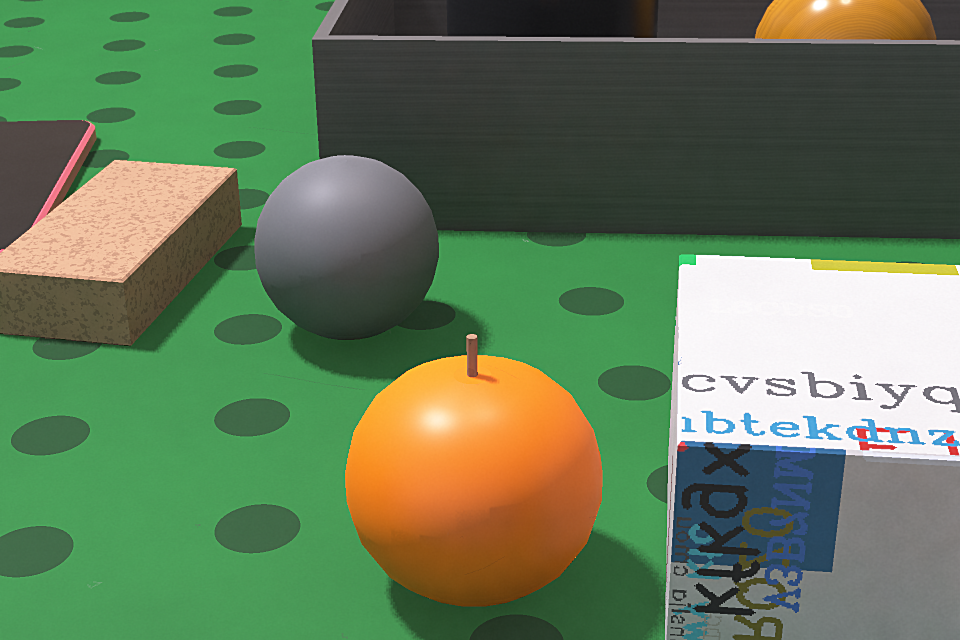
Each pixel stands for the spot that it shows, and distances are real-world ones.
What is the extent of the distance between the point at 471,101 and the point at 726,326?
0.22 m

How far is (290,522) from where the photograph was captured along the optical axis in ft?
1.30

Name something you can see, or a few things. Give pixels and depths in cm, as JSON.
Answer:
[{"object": "ball", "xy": [346, 247], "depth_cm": 45.3}]

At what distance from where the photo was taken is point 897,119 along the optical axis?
0.54 meters

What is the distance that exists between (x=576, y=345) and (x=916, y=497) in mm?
189

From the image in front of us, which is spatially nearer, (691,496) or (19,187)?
(691,496)

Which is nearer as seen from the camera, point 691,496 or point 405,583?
point 691,496

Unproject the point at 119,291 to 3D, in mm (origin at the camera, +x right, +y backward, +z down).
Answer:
(-116, -478, -9)

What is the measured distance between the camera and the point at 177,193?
542 mm

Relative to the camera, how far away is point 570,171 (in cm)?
55.6

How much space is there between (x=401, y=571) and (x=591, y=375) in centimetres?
14.0

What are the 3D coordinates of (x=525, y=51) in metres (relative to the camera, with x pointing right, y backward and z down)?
(0.016, -0.537, -0.097)

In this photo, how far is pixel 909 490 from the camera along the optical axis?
12.05 inches

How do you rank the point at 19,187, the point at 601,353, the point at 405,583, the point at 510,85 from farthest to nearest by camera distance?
the point at 19,187, the point at 510,85, the point at 601,353, the point at 405,583

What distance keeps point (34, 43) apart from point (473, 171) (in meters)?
0.36

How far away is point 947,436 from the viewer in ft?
1.01

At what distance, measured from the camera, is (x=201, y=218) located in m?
0.54

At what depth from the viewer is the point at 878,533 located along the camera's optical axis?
31.2 centimetres
